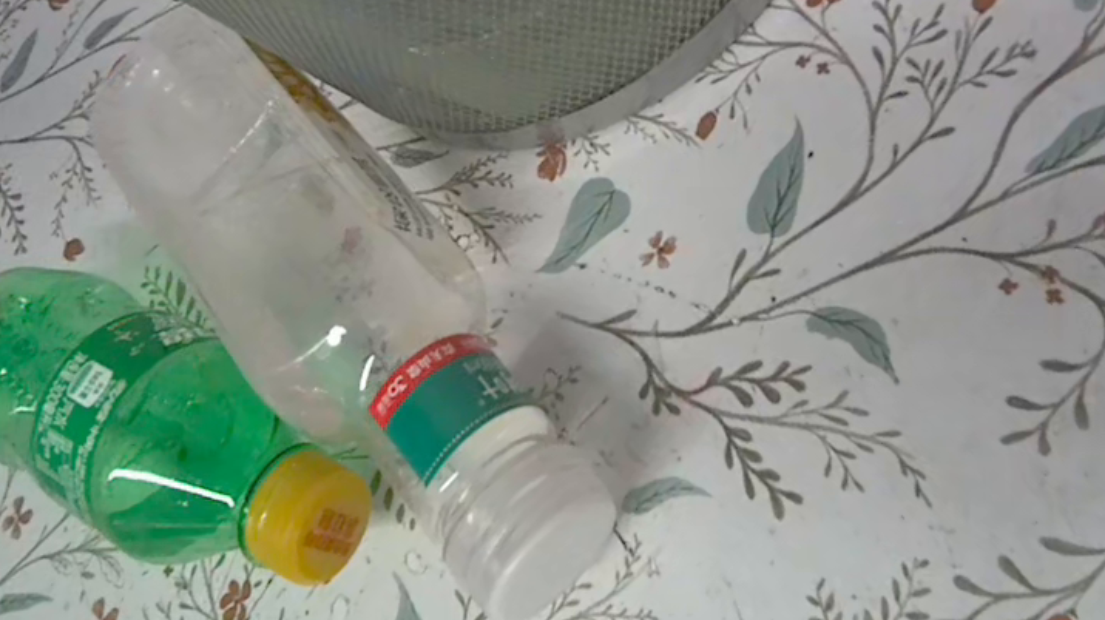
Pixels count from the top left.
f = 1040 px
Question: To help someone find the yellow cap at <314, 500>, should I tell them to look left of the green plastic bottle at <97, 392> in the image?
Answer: No

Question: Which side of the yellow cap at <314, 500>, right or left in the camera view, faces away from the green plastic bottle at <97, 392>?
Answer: Right

